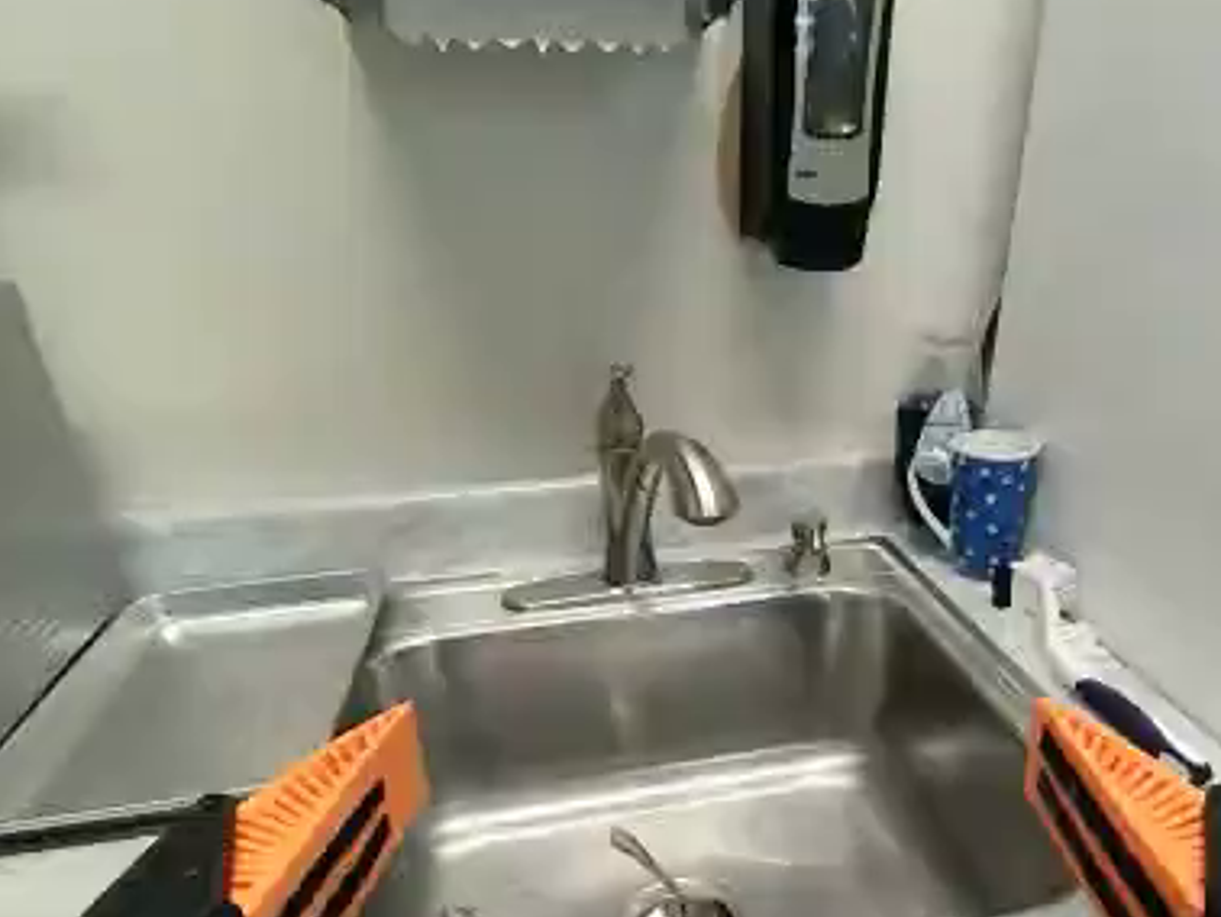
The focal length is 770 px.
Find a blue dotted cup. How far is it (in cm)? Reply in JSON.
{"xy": [986, 531], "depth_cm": 78.8}
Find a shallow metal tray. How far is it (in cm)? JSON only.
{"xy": [211, 686], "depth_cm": 65.8}
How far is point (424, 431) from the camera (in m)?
0.800
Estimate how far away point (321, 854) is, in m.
0.138
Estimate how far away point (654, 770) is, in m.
0.817
